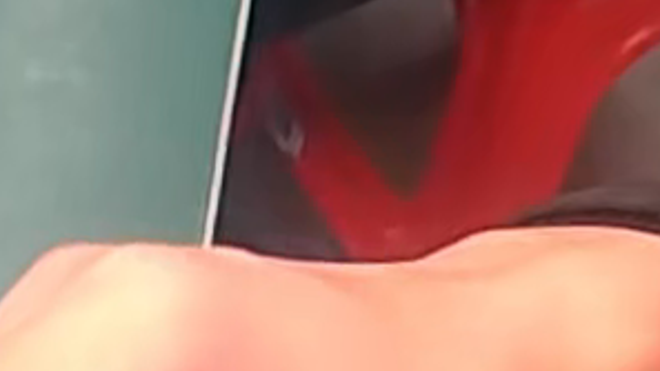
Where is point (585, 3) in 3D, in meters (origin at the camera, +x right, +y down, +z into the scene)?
(0.153, -0.109, 0.980)

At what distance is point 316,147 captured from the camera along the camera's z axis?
1217mm

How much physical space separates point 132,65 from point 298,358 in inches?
6.51

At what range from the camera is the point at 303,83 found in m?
1.218

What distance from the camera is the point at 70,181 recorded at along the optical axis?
363 millimetres

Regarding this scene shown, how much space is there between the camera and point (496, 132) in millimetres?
1073

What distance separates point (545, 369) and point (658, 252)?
46 mm

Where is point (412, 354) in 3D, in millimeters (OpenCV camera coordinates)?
(13, 27, 255)

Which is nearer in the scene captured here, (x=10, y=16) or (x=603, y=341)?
(x=603, y=341)

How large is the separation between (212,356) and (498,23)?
87.2cm

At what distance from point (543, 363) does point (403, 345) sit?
0.031 metres

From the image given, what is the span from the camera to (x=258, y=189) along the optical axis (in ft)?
3.966

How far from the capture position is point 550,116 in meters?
1.024

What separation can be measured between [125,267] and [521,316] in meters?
0.079

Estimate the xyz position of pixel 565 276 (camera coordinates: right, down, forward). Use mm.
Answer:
(43, 17, 294)

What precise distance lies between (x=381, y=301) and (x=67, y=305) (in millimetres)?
58

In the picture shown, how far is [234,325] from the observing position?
23.4 cm

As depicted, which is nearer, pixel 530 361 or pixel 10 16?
pixel 530 361

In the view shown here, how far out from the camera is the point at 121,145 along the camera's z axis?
0.373m

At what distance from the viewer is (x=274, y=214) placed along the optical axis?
1.206 metres
